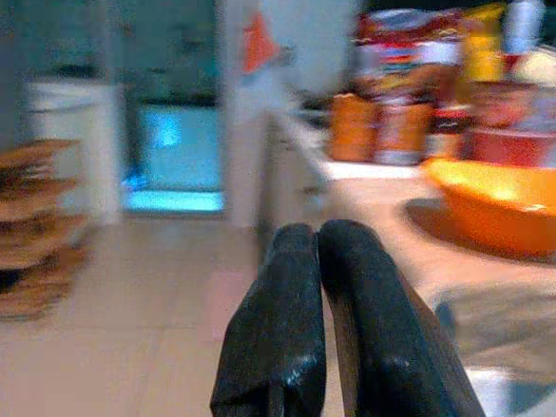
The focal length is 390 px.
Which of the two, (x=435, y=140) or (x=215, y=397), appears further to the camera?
(x=435, y=140)

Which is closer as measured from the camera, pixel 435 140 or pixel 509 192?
pixel 509 192

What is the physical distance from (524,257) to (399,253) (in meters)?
0.099

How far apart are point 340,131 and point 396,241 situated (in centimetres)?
35.3

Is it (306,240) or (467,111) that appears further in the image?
(467,111)

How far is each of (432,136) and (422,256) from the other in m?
0.374

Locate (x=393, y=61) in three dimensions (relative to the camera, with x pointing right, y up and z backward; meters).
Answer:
(0.185, 0.236, -0.605)

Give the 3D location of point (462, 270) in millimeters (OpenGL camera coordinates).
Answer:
(138, -46, -283)

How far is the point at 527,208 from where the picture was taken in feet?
0.913

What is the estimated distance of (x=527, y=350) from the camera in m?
0.282

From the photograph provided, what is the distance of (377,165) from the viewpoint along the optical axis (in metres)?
0.664

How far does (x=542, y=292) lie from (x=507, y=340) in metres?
0.044

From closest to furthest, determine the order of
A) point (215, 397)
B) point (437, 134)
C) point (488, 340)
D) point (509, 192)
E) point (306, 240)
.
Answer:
point (215, 397)
point (306, 240)
point (488, 340)
point (509, 192)
point (437, 134)

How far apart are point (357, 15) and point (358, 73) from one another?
0.092 m

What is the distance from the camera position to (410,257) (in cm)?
30.7

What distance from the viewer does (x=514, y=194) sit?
0.398 metres

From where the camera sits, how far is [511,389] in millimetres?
301

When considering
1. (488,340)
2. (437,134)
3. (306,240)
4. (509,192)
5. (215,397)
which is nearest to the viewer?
(215,397)

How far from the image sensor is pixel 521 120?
57.5cm

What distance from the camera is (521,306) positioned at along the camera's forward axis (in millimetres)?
267

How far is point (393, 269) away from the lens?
0.072m

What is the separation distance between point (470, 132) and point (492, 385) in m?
0.440

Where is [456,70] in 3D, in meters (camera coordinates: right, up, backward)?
(0.288, 0.222, -0.605)
